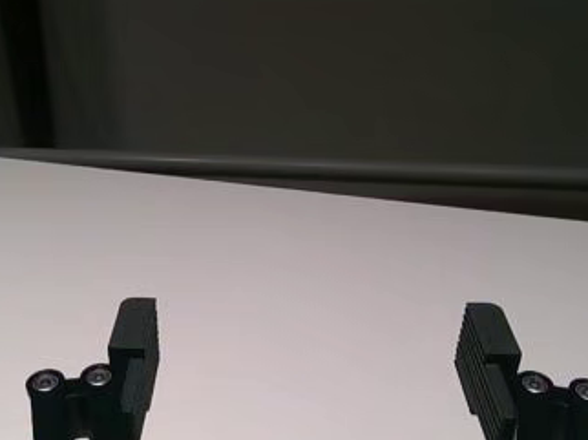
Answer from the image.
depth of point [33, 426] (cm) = 13
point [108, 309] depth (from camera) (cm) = 36
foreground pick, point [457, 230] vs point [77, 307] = point [77, 307]
